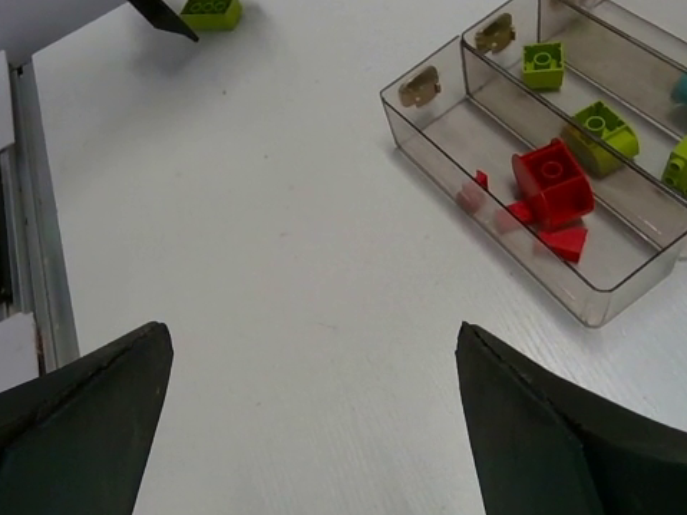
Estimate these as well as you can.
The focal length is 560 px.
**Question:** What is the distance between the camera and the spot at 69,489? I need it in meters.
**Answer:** Close to 0.093 m.

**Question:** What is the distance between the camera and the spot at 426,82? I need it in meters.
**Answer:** Close to 0.458 m.

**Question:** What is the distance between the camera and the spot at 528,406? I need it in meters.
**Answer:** Close to 0.096 m.

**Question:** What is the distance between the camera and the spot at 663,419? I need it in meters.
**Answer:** Close to 0.339 m.

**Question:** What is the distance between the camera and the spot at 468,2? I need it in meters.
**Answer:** Close to 0.557 m.

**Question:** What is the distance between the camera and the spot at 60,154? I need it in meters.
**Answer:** Close to 0.614 m.

